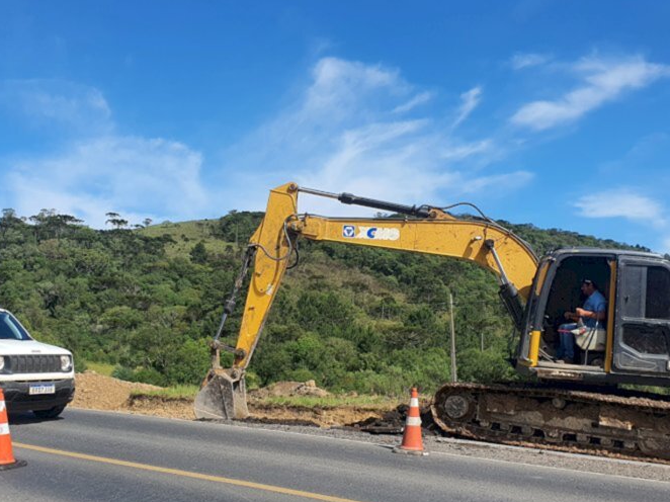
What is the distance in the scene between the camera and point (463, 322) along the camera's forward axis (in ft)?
149

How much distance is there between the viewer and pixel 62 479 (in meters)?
7.58

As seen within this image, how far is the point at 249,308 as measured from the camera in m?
12.9

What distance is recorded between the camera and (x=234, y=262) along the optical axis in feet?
245

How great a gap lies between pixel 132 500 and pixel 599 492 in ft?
15.5

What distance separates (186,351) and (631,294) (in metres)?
23.9

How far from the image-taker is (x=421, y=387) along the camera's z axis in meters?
24.7

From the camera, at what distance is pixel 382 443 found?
10.7 metres

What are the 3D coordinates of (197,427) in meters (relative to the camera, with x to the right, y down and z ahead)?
(-2.13, 2.74, 11.73)

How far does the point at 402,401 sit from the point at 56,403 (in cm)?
777

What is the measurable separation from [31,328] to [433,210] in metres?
33.6

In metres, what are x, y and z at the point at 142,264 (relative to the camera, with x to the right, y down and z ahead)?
(-18.83, 1.36, 73.90)

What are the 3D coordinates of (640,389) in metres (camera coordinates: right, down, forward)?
(5.25, 2.39, 13.42)

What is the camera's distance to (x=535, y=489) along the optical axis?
801 centimetres

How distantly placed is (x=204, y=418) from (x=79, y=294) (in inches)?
1776

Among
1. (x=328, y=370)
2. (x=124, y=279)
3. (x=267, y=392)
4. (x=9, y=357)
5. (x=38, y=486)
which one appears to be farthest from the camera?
(x=124, y=279)

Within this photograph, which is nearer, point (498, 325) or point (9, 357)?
point (9, 357)

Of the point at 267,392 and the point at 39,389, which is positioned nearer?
the point at 39,389

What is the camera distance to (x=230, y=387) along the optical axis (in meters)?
12.6

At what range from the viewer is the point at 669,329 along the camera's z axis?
34.9 ft

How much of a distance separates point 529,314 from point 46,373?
7189 millimetres

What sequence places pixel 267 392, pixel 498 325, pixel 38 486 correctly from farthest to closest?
pixel 498 325 → pixel 267 392 → pixel 38 486

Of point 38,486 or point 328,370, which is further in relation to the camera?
point 328,370
